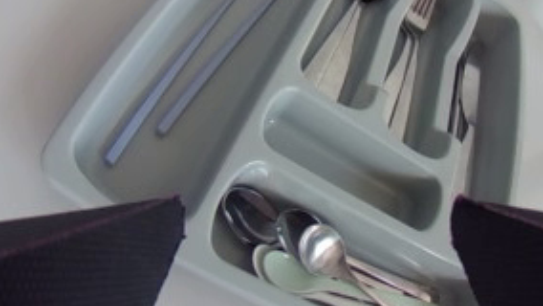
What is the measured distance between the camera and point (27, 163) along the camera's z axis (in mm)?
223

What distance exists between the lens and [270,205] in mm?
253

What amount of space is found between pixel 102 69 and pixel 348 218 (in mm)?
161

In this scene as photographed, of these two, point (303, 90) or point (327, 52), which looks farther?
point (327, 52)

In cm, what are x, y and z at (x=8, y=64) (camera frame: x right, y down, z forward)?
(-16.9, -5.0, 23.6)

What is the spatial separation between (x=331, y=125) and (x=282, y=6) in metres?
0.129

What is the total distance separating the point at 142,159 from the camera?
0.819 feet

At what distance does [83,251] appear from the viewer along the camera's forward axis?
0.064 metres

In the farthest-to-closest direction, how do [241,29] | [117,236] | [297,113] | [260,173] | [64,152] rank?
1. [241,29]
2. [297,113]
3. [260,173]
4. [64,152]
5. [117,236]

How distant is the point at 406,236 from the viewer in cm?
24.8

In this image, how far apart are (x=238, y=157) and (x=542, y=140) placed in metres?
0.364

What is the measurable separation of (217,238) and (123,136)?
0.259 ft

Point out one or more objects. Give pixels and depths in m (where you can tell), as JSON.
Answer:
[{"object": "fork", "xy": [417, 14]}, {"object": "drawer tray", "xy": [341, 138], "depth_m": 0.271}]

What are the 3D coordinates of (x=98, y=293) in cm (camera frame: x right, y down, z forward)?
(-3.1, 2.5, 7.0)

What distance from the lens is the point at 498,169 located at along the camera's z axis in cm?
31.1

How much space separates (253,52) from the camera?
31.1cm

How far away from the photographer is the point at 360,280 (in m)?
0.263

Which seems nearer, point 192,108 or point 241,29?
point 192,108
